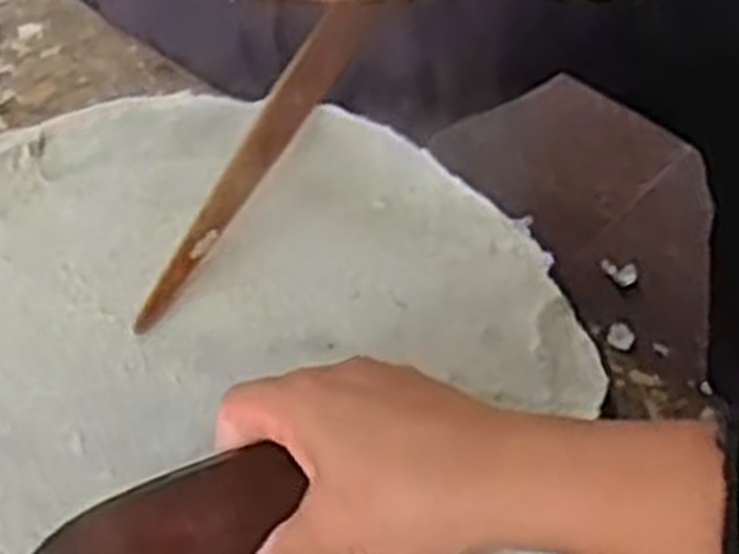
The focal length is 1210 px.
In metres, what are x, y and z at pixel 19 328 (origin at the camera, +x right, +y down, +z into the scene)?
(-0.152, 0.023, 0.527)

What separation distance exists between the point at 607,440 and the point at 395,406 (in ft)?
0.23

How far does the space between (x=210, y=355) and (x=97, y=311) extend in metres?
0.06

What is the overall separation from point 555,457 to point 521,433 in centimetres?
1.3

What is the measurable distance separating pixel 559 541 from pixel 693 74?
49.4 centimetres

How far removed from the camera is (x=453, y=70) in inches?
35.54

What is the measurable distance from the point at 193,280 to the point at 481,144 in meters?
0.91

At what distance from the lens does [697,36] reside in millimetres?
777

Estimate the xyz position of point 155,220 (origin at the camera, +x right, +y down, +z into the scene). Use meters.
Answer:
(-0.099, -0.025, 0.564)

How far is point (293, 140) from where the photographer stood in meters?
0.58

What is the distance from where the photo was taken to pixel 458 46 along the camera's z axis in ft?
2.93

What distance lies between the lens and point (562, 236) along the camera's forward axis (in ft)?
4.47

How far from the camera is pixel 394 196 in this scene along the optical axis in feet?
1.90

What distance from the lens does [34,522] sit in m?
0.46

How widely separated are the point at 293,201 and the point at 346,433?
7.83 inches

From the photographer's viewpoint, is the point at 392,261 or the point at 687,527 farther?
the point at 392,261

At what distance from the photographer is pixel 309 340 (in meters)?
0.52

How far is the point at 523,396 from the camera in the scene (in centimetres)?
51.1

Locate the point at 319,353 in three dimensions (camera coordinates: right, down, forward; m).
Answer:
(-0.022, 0.033, 0.518)

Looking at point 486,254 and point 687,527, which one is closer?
point 687,527
